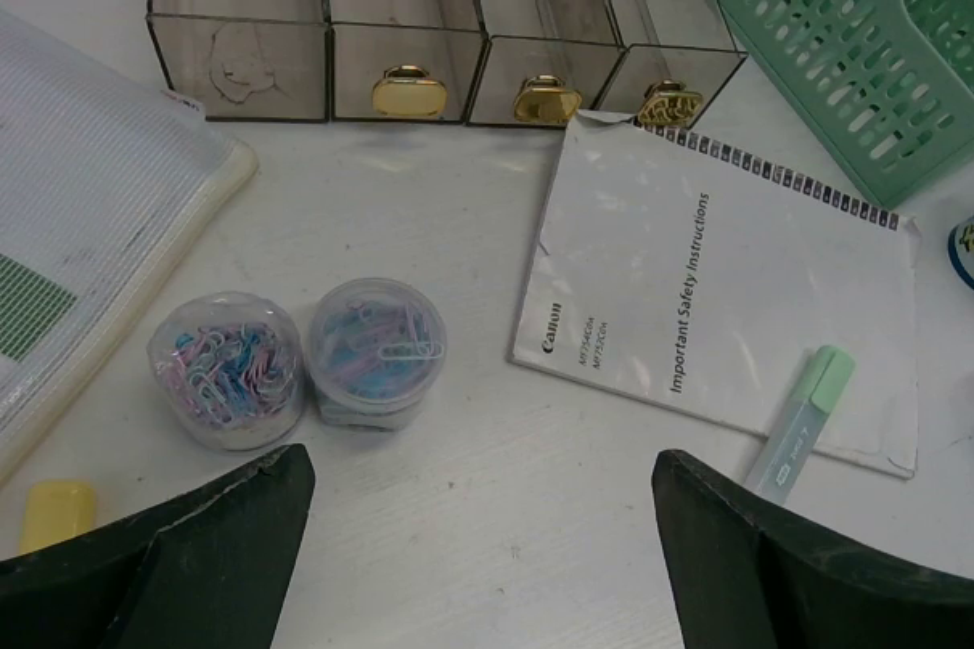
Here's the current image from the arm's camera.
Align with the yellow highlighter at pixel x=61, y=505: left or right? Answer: left
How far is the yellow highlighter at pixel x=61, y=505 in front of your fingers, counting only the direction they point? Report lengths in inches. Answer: around 1.7 in
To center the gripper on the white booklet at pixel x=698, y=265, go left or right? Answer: right
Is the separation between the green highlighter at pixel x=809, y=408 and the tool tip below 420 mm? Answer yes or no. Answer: yes
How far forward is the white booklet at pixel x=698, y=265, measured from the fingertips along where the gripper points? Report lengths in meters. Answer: around 0.219 m
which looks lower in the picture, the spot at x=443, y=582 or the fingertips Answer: the spot at x=443, y=582
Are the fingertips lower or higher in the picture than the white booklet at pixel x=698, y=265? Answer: lower
